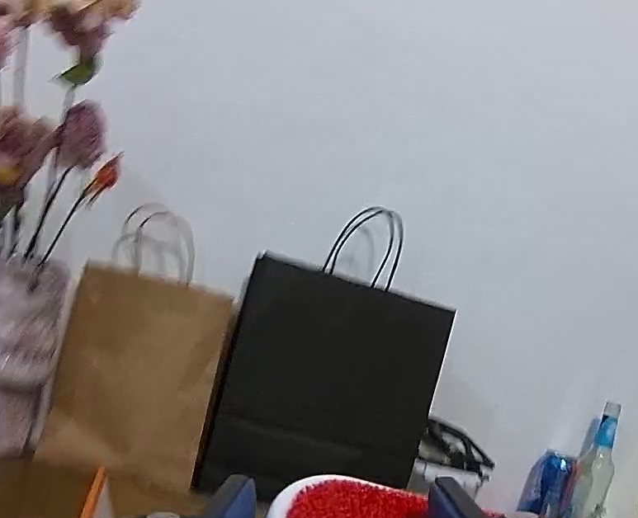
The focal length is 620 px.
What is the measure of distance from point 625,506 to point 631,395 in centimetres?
20.0

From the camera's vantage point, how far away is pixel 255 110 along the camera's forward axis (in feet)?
2.76

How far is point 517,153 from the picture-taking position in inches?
35.62

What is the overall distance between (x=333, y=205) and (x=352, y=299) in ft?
0.54

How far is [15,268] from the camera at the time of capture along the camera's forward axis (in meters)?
0.66

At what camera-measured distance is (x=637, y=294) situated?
93.1 centimetres

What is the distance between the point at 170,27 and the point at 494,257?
1.906 ft

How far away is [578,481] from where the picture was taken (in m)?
0.86

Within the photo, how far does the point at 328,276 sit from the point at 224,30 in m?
0.40

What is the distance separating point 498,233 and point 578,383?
0.28m

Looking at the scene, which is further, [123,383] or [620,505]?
[620,505]

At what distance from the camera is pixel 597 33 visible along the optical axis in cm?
94.6

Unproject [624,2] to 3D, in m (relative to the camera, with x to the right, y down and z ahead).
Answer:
(0.545, -0.488, 0.963)

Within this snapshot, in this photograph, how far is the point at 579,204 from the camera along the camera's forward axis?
0.92 metres

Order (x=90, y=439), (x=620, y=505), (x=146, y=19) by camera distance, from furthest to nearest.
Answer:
(x=620, y=505), (x=146, y=19), (x=90, y=439)

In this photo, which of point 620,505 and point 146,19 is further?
point 620,505

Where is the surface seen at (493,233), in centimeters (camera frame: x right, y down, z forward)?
(25.8, -4.1, 89.1)

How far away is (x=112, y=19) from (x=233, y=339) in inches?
16.09

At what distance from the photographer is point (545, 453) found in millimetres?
892

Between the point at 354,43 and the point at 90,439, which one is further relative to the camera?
the point at 354,43

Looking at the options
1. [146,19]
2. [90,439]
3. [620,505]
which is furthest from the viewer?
[620,505]

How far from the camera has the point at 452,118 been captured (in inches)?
35.01

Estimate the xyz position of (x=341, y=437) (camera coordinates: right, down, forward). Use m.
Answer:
(0.026, 0.216, 0.727)
